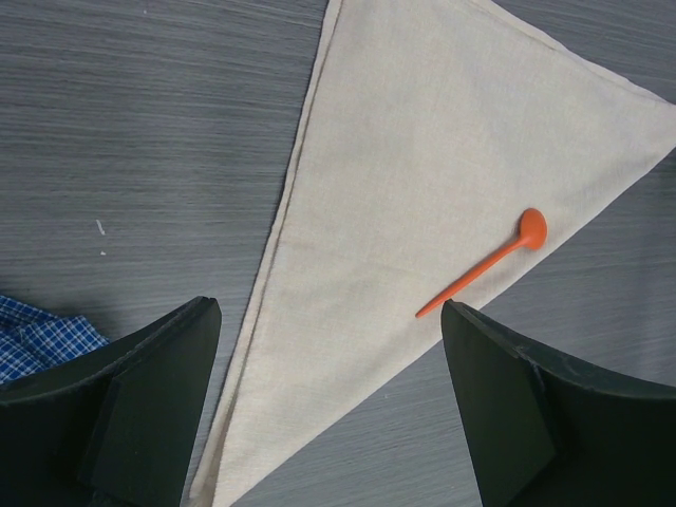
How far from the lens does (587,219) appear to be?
0.459 meters

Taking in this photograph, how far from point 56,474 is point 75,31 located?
289 mm

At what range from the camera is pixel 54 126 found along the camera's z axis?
260 millimetres

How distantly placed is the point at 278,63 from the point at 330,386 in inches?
10.40

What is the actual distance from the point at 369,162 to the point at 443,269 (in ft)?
0.406

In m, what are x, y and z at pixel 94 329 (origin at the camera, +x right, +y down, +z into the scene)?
(-0.156, 0.047, 0.263)

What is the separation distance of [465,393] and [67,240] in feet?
0.879

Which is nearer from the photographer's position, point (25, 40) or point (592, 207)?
point (25, 40)

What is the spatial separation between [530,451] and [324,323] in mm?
274

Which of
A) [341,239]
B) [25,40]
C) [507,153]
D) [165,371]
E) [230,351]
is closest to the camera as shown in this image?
[165,371]

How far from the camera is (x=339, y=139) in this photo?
0.332 meters

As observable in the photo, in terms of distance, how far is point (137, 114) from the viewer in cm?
27.7

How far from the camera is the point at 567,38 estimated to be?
0.414m

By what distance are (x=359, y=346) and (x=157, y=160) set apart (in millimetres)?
220

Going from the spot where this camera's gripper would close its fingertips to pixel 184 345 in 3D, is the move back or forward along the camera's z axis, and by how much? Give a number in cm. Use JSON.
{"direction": "back", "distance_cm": 3.6}

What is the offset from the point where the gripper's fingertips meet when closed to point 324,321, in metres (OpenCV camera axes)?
(-0.009, 0.037, 0.201)

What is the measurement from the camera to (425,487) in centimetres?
41.9

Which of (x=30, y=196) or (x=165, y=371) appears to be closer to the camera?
(x=165, y=371)

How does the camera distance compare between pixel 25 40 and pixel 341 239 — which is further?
pixel 341 239

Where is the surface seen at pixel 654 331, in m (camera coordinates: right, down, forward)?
(0.411, 0.098, 0.535)

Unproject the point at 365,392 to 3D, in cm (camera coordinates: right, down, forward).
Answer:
(2.4, 12.3, 37.4)

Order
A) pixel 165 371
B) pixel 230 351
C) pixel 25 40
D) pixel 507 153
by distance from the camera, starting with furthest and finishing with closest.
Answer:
pixel 507 153 > pixel 230 351 > pixel 25 40 > pixel 165 371

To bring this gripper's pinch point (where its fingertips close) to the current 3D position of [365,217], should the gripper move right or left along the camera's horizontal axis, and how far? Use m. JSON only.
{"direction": "right", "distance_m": 0.026}

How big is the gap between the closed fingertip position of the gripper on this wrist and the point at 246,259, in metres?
0.183

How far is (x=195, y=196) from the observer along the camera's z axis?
299mm

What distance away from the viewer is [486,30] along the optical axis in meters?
0.371

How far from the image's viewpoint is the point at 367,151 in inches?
13.49
